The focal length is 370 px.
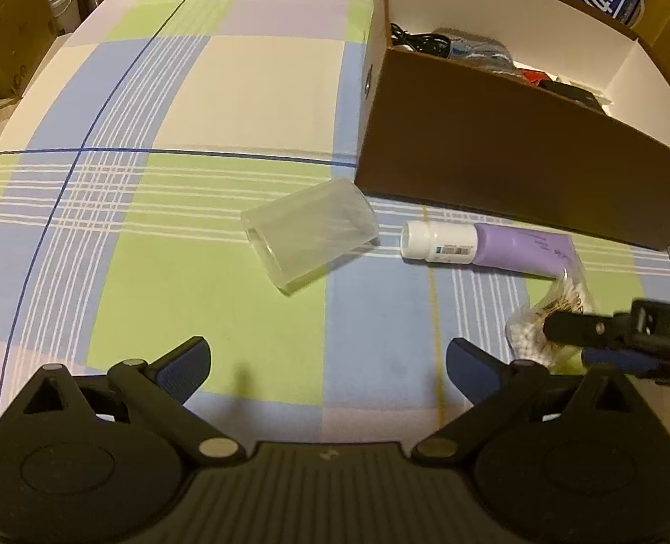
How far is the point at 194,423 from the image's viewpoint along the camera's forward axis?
0.068m

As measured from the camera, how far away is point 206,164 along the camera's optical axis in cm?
26.1

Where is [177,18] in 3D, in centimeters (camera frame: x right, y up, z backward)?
(-18.9, 30.0, -34.1)

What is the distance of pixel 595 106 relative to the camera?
0.934 feet

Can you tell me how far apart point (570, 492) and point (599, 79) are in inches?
20.59

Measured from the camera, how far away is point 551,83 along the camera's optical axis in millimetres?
289

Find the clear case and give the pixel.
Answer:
(309, 238)

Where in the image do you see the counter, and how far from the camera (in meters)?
[239,83], 0.299 meters

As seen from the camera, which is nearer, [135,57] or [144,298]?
[144,298]

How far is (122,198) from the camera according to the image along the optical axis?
0.241 metres

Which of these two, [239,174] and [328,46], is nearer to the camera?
[239,174]

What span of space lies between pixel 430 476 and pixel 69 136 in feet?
1.188

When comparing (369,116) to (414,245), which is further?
(414,245)

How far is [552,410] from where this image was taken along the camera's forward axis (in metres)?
0.081

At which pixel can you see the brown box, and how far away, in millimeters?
(514, 153), 204 millimeters

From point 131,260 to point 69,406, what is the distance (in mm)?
180

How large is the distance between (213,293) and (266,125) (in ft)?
0.480

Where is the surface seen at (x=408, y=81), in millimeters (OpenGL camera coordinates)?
(38, 96, -169)

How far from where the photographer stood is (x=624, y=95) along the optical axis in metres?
0.326

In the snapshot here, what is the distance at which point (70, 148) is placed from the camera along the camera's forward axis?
253 mm
